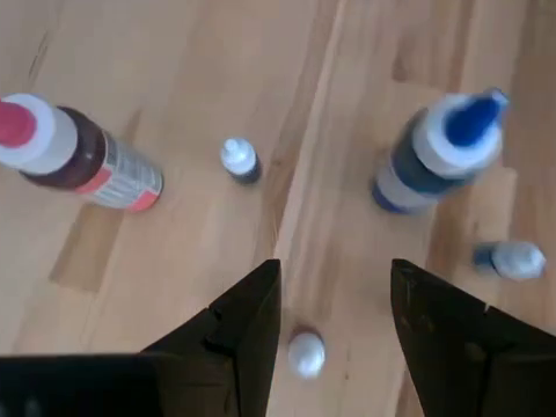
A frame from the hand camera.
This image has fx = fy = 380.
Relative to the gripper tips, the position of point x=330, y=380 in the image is lower.
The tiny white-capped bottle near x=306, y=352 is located 8.7 centimeters from the end effector's fingertips.
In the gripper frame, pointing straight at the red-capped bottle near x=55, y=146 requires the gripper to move up.
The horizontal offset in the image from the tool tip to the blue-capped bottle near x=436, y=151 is 3.6 centimeters to the right.
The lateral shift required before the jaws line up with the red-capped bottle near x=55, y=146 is 10.2 centimeters to the left.
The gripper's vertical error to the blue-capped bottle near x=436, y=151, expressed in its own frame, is 2.8 centimeters up.
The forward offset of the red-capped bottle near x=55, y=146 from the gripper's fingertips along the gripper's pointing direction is 4.0 centimeters.
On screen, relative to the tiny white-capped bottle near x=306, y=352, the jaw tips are higher.
